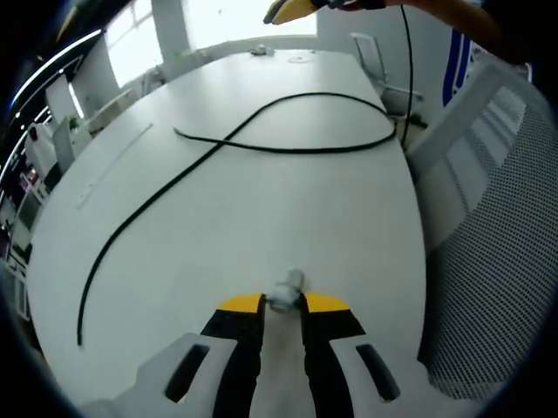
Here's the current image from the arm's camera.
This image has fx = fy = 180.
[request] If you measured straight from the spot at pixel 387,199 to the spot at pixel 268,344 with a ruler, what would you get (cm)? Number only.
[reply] 18
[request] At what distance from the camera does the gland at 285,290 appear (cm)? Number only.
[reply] 11
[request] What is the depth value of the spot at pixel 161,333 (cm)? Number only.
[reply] 11
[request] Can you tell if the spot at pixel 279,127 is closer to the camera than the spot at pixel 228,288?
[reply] No
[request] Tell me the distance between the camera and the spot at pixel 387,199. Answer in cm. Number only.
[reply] 18
